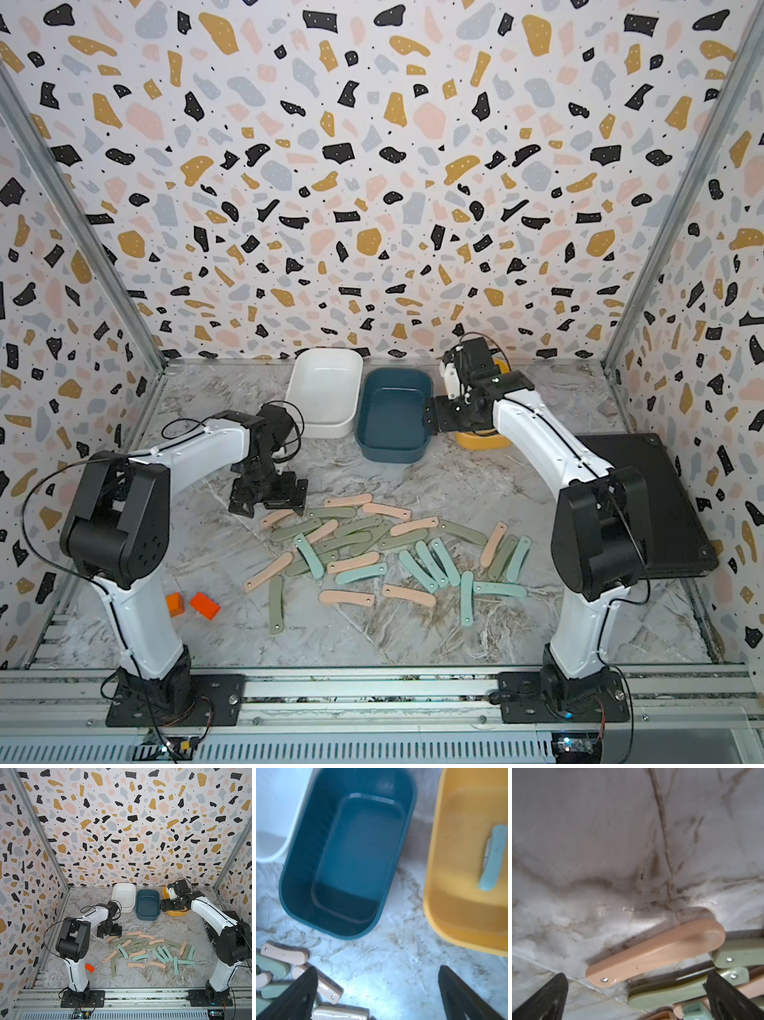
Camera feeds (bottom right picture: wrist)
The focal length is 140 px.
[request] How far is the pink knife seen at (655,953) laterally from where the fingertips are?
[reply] right 0.012 meters
